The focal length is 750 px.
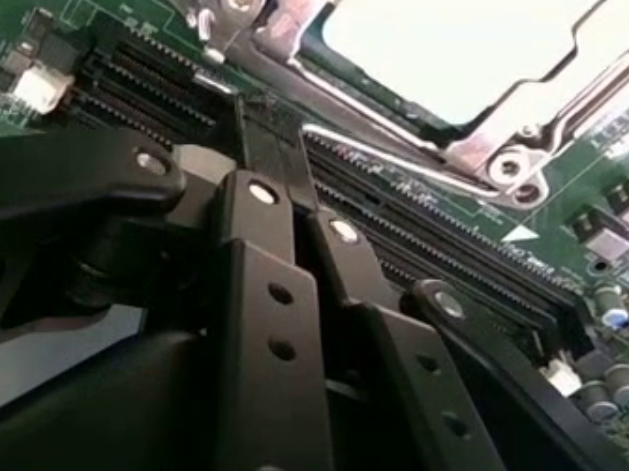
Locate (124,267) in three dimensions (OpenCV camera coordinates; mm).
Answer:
(-29, 5, 110)

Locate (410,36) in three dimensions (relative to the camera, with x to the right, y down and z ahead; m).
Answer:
(0.018, -0.038, 0.145)

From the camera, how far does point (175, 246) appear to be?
0.11 m

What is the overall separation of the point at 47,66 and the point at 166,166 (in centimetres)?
4.0

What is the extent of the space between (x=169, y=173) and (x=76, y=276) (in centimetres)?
2.1

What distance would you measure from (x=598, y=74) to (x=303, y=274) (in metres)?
0.09

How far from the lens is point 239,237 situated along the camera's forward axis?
0.10m

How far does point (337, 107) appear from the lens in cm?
16.1

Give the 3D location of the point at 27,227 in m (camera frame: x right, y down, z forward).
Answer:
(-0.037, -0.001, 0.091)

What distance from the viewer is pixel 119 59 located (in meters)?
0.15

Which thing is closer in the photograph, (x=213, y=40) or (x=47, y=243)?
(x=47, y=243)

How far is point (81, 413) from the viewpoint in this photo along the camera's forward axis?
7.3 cm

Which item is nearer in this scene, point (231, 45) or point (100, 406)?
point (100, 406)

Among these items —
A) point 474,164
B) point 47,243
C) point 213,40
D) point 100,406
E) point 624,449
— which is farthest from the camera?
point 624,449

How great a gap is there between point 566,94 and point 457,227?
1.66 inches

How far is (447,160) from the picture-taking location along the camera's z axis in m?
0.17

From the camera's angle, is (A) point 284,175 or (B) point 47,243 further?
(A) point 284,175

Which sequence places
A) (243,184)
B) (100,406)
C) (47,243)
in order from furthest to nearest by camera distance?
(243,184) → (47,243) → (100,406)

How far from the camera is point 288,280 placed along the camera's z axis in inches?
3.95

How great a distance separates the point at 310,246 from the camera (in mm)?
125

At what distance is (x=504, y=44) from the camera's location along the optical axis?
0.15 metres

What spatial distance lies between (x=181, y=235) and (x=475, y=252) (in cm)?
9.9

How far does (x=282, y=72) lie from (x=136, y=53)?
31mm
